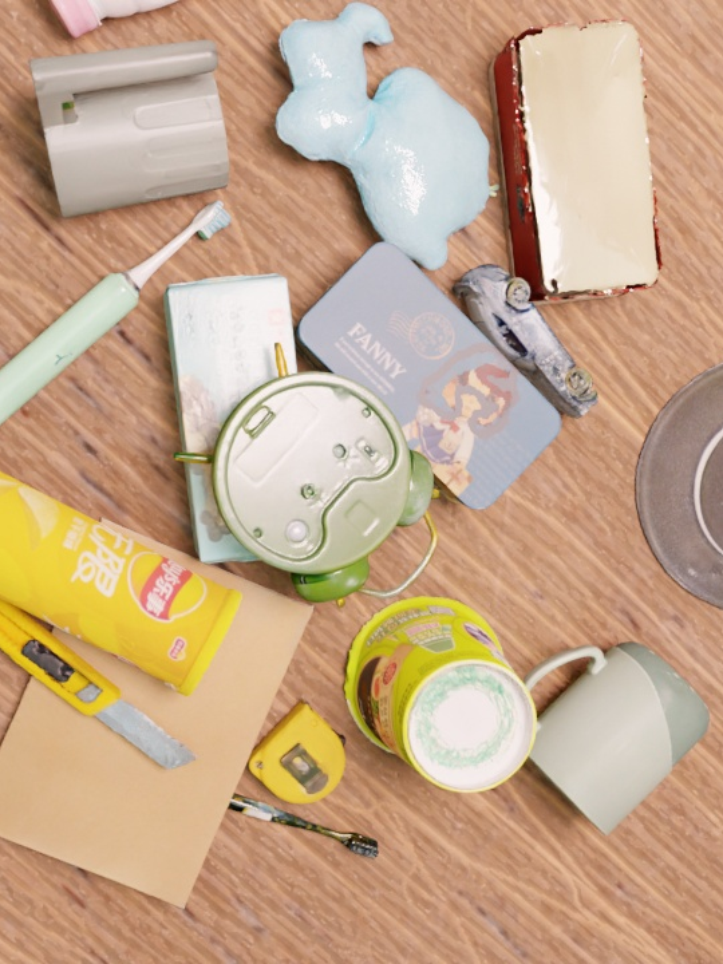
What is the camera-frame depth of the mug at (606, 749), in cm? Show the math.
Edges: (540, 664), (659, 784)
True span across the view ≈ 11.1 cm
Span in pixels = √((659 − 540)² + (784 − 664)²) = 169 px
Focal length ≈ 1230 px
Depth = focal length × true span ÷ span in pixels = 1230 × 11.1 ÷ 169 = 80.8 cm
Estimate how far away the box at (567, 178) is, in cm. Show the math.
Edges: (563, 25), (589, 298)
True span across the view ≈ 17.4 cm
Span in pixels = √((589 − 563)² + (298 − 25)²) = 274 px
Depth = focal length × true span ÷ span in pixels = 1230 × 17.4 ÷ 274 = 78.1 cm
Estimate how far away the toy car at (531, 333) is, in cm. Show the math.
Edges: (469, 270), (593, 405)
True span across the view ≈ 11.9 cm
Span in pixels = √((593 − 469)² + (405 − 270)²) = 183 px
Depth = focal length × true span ÷ span in pixels = 1230 × 11.9 ÷ 183 = 80.0 cm
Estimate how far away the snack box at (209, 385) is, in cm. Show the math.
Edges: (219, 278), (254, 561)
True span across the view ≈ 17.9 cm
Span in pixels = √((254 − 219)² + (561 − 278)²) = 285 px
Depth = focal length × true span ÷ span in pixels = 1230 × 17.9 ÷ 285 = 77.3 cm
